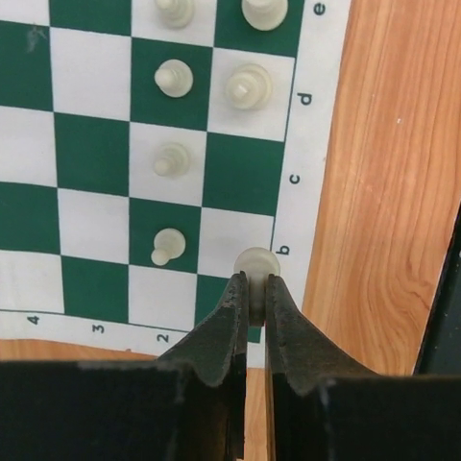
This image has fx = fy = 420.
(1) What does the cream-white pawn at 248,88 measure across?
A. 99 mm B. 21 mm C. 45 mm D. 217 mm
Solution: B
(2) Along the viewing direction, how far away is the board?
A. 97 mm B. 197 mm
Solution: B
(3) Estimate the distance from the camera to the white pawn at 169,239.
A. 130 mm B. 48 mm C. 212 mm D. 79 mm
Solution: C
